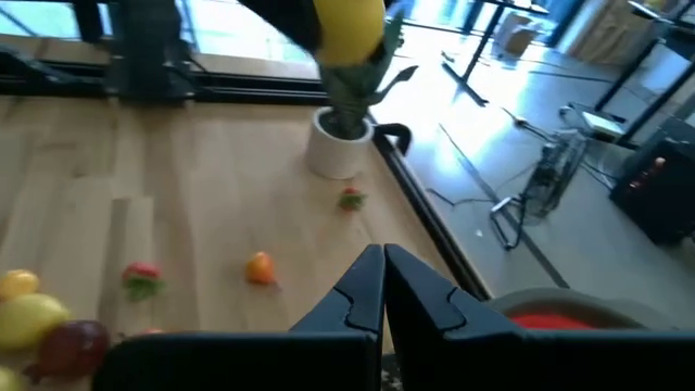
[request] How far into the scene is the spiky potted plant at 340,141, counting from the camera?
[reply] About 19.9 inches
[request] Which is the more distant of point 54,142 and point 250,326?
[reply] Point 54,142
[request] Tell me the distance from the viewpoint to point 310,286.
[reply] About 16.1 inches
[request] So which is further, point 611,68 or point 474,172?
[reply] Point 611,68
